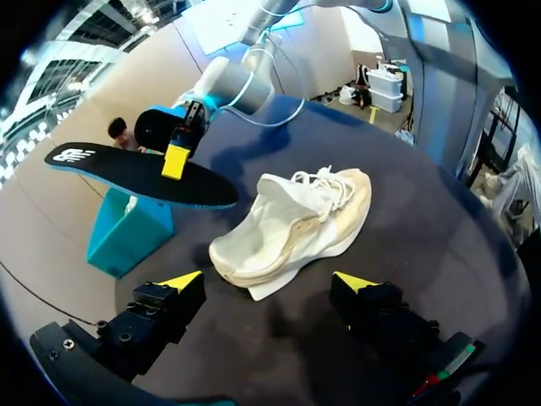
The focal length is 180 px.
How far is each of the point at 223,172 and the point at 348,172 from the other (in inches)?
14.04

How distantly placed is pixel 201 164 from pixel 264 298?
50.1 centimetres

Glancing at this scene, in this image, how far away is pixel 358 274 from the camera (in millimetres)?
238

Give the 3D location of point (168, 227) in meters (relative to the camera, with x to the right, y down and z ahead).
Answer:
(-0.262, 0.052, 0.415)

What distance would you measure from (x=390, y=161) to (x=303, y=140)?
9.71 inches

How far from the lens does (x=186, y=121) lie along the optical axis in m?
0.212

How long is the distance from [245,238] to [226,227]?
152 millimetres

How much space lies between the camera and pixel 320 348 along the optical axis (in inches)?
7.45

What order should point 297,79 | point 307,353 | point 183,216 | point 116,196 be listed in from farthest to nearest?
1. point 297,79
2. point 116,196
3. point 183,216
4. point 307,353

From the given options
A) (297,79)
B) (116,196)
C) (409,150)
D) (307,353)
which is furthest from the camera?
(297,79)

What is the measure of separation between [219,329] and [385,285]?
0.286m

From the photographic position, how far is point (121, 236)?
0.332 m

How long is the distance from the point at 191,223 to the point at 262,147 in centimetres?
30.0

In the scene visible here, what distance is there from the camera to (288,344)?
0.681ft

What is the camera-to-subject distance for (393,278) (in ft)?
0.691

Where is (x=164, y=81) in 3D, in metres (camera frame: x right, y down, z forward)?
(-1.252, -1.510, 1.472)

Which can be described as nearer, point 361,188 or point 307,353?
point 307,353

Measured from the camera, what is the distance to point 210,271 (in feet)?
1.071

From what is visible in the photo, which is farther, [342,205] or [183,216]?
[183,216]

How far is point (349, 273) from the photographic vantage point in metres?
0.244

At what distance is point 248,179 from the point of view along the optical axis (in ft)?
1.482

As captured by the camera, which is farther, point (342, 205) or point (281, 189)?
point (342, 205)

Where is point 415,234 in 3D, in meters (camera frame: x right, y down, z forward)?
(0.255, 0.047, 0.231)
